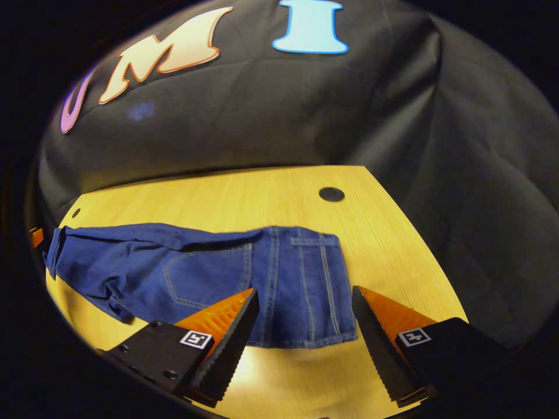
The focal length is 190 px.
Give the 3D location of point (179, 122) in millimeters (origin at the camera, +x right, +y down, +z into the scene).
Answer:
(-242, -227, 344)

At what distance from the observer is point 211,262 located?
234mm

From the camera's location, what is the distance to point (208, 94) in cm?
31.2

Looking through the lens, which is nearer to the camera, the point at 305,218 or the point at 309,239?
the point at 309,239

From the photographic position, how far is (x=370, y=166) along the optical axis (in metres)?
0.48

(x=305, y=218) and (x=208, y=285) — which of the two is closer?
(x=208, y=285)

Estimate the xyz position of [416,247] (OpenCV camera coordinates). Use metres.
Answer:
(0.228, 0.072, 0.245)

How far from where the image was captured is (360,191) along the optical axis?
1.243 ft

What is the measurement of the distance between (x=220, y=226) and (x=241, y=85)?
33.1 centimetres

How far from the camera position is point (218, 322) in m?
0.09

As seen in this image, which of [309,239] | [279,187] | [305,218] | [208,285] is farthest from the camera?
[279,187]

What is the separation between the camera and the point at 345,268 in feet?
0.71

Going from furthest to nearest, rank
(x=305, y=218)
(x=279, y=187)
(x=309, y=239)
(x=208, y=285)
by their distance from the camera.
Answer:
(x=279, y=187) > (x=305, y=218) > (x=309, y=239) > (x=208, y=285)

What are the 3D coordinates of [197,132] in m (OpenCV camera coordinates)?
(-0.199, -0.202, 0.371)

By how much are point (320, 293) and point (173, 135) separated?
469 millimetres

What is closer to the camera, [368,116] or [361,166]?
[368,116]

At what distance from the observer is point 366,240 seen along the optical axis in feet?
0.88

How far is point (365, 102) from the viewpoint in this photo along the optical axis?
351 mm

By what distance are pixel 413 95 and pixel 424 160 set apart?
0.849 feet

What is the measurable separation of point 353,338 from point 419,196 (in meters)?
0.61

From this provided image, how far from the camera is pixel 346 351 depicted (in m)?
0.13

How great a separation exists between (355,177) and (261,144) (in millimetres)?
246

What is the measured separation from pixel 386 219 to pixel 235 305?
0.30 meters
